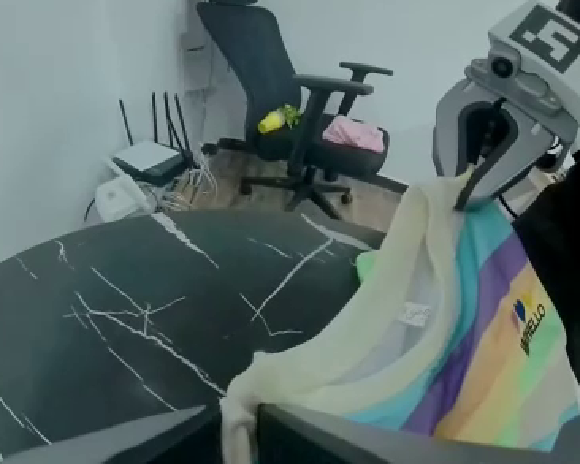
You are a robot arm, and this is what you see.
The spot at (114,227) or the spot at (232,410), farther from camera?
The spot at (114,227)
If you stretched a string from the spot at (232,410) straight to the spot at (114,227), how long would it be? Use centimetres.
14.6cm
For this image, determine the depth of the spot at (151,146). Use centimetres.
76.8cm
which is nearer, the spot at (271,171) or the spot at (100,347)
The spot at (100,347)
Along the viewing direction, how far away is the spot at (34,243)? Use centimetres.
40.7cm
